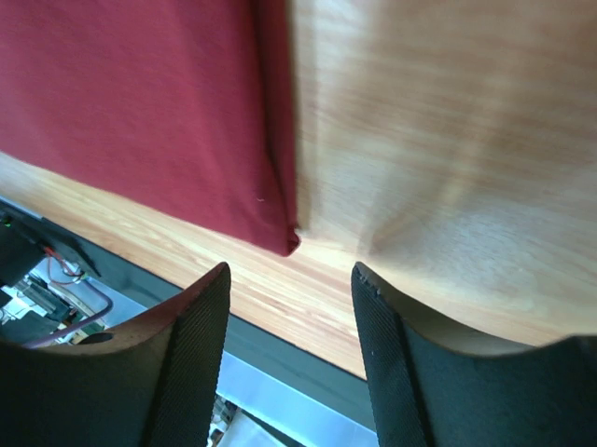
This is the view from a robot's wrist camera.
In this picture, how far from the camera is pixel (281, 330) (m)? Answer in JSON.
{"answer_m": 0.278}
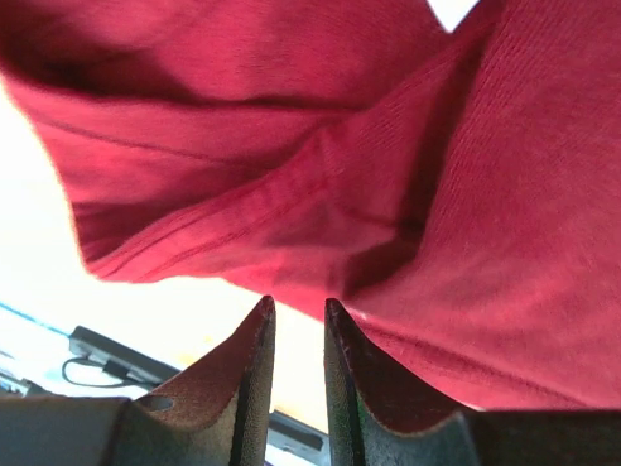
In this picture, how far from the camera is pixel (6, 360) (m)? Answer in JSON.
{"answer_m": 0.597}
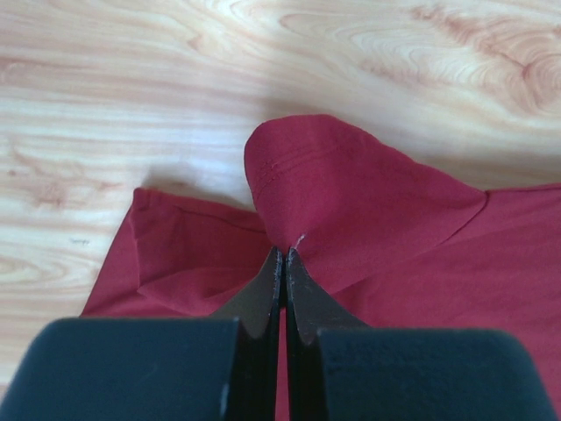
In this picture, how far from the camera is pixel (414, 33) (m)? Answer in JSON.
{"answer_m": 0.218}
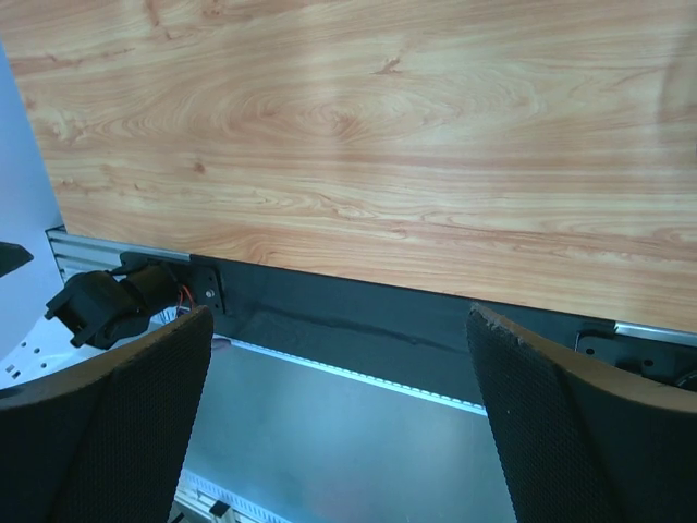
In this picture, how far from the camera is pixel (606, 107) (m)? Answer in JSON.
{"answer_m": 0.290}
